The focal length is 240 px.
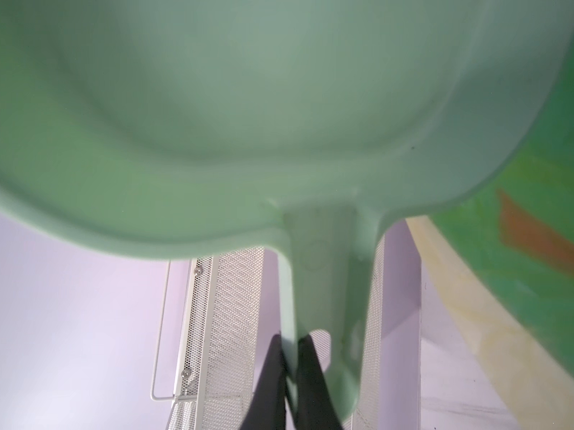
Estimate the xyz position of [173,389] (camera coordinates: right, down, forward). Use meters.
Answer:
(-0.163, 0.237, 0.358)

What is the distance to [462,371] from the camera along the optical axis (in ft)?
1.128

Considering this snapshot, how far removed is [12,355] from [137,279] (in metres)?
0.191

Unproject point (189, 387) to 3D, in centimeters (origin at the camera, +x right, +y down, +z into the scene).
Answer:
(-13.9, 23.2, 35.4)

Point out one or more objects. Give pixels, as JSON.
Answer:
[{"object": "dustpan", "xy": [252, 112]}]

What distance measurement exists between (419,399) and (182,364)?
39.9cm

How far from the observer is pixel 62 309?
0.372m

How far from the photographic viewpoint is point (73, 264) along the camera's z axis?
0.379 metres

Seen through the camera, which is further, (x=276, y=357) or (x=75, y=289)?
(x=75, y=289)

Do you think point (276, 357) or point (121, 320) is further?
point (121, 320)

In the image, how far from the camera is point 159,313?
14.98 inches

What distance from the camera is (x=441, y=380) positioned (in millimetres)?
376

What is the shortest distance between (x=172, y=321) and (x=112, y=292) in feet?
0.330

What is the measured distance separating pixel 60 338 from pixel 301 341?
0.463m

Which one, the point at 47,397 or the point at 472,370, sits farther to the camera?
the point at 47,397

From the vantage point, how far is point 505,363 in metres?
0.290

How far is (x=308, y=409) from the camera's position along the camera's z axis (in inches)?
2.45

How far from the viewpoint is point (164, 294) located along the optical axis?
37.8 cm
